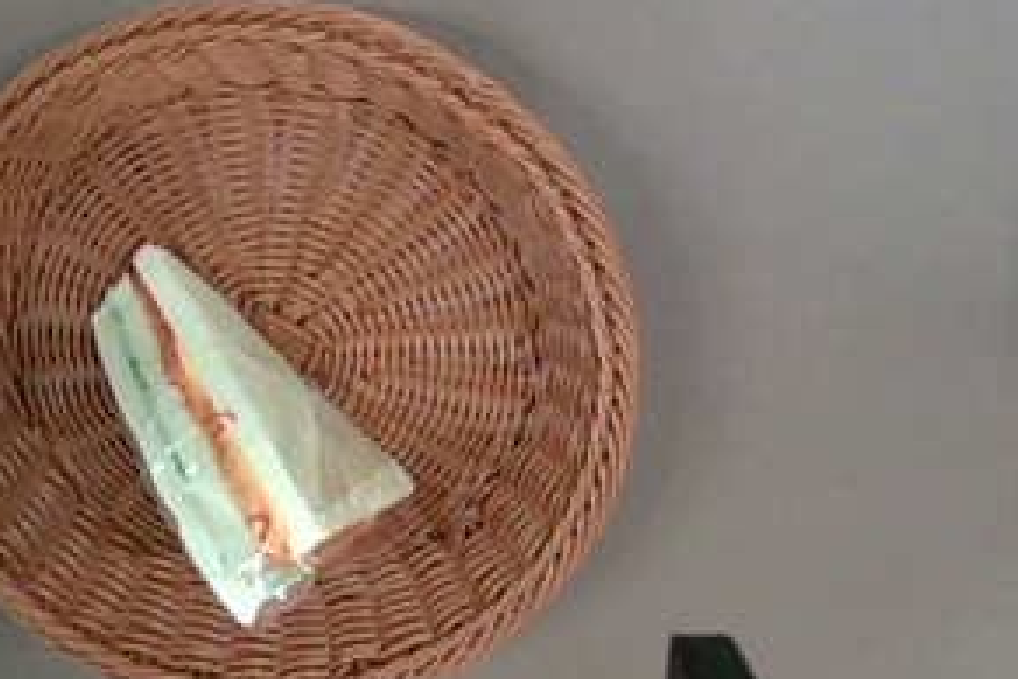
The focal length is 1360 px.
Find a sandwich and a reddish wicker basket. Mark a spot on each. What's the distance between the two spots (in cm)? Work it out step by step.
Sandwich: at (236, 439), depth ≈ 48.8 cm
Reddish wicker basket: at (421, 295), depth ≈ 55.6 cm
Gap in the image plane ≈ 8.1 cm
Depth gap = 55.6 − 48.8 = 6.8 cm
Total distance = √(gap in the image plane² + depth gap²) = √(8.1² + 6.8²) = 10.6 cm
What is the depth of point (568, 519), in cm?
53.7
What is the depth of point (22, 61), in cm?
55.5
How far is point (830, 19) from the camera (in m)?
0.55
